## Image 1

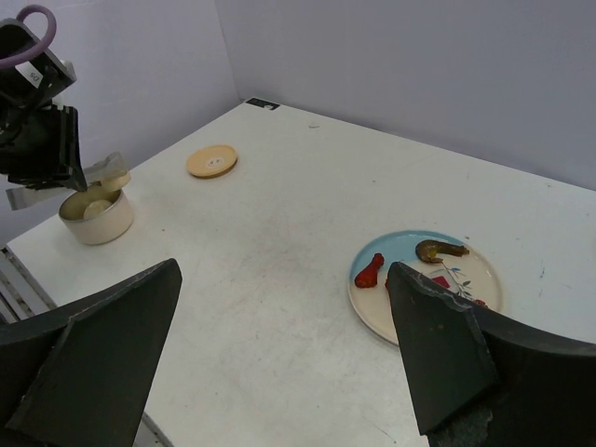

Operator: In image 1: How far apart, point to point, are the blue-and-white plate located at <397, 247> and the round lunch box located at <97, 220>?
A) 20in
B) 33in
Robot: A
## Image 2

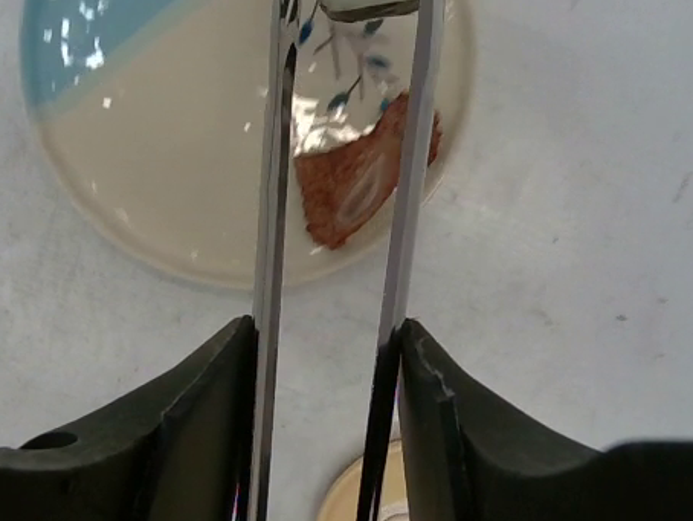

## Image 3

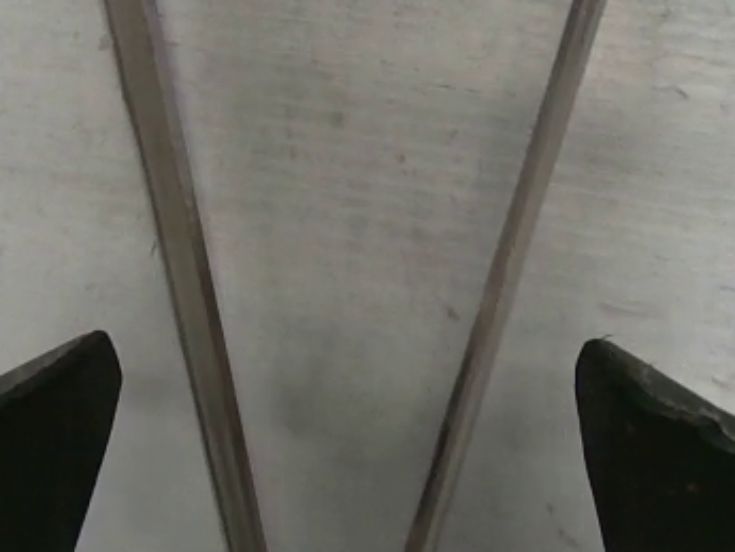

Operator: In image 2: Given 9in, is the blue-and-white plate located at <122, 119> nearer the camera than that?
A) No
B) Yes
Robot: A
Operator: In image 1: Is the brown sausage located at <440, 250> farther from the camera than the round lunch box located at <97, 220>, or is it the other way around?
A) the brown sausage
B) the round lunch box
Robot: B
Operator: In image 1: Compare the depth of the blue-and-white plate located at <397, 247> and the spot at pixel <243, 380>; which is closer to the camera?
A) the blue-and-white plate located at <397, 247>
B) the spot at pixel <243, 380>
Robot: B
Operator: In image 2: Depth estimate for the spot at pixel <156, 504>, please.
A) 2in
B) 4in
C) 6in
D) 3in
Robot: D
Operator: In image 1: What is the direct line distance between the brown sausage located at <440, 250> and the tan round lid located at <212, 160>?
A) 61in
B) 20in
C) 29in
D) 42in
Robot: B
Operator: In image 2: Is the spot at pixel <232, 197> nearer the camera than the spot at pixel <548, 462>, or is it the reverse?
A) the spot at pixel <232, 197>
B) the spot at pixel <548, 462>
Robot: B
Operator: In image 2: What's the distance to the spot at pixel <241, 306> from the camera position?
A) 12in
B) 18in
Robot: A
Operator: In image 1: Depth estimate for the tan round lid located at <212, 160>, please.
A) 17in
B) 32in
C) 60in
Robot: B
